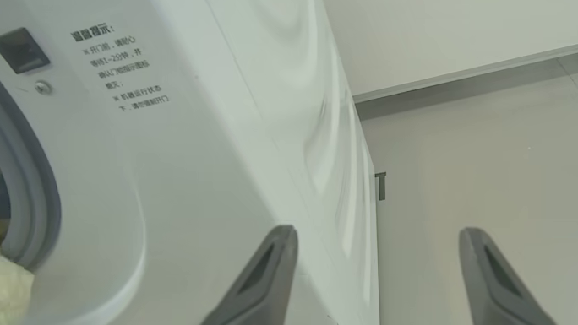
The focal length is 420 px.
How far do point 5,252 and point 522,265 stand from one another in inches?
21.58

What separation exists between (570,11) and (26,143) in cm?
82.5

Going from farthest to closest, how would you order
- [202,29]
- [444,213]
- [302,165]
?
[444,213] → [302,165] → [202,29]

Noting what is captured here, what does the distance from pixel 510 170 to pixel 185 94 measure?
0.595 meters

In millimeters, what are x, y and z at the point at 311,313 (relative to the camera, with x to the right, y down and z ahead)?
(17, 124, 333)

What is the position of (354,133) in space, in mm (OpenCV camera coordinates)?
(95, -42, 613)

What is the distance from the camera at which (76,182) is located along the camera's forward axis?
0.293m

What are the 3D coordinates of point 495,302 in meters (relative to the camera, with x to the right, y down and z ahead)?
(0.042, 0.029, 0.078)

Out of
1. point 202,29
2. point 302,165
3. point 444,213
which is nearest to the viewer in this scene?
point 202,29

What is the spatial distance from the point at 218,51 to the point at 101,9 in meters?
0.059

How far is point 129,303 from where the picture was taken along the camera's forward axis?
0.342 meters

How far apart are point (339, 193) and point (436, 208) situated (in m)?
0.278

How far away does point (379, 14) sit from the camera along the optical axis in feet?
2.412

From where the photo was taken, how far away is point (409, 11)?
2.385 feet

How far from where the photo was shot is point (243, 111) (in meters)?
0.256

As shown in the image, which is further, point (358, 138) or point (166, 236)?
point (358, 138)

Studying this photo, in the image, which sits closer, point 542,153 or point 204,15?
point 204,15

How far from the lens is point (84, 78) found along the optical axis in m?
0.224

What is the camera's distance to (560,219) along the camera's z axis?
0.539 m

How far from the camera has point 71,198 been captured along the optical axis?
0.995 feet

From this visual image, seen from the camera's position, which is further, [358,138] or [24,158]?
[358,138]

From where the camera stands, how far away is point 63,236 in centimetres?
33.0

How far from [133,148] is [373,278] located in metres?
0.365
